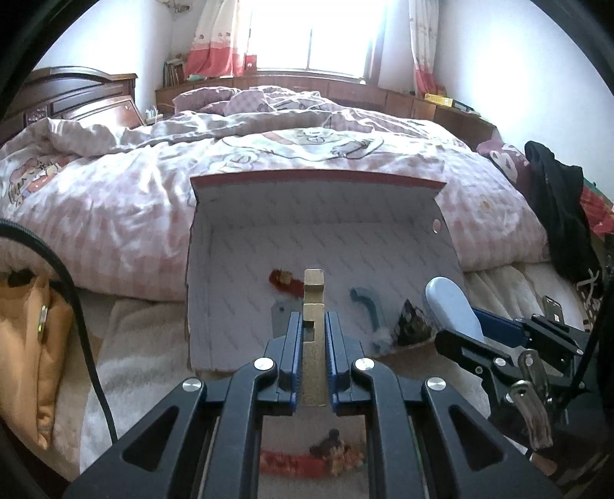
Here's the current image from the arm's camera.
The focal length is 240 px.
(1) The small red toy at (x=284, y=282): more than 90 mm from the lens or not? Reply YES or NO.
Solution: YES
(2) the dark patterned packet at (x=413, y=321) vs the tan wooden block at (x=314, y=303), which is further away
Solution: dark patterned packet
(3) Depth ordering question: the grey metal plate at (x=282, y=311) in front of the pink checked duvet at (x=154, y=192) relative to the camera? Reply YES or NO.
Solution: YES
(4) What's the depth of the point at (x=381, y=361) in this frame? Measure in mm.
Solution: 222
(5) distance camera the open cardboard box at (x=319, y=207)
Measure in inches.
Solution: 10.4
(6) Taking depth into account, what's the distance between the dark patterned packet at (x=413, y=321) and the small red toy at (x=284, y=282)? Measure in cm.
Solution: 13.8
